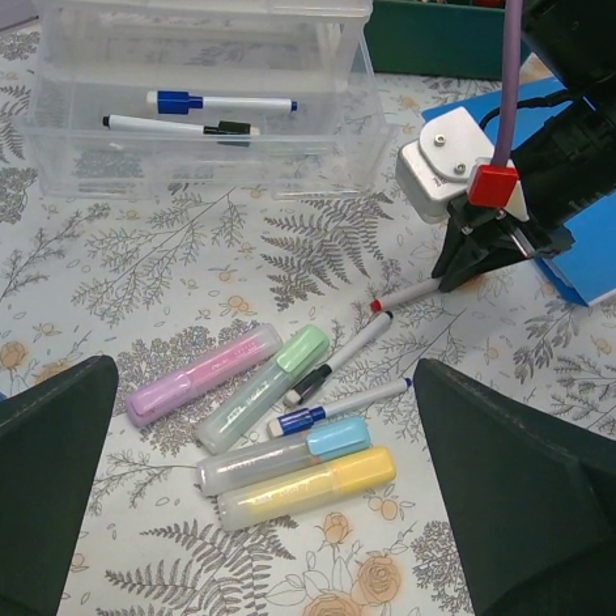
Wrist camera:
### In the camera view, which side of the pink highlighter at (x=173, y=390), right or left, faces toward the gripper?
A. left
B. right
B

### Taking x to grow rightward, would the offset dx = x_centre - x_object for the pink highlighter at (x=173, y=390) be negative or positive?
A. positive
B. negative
A

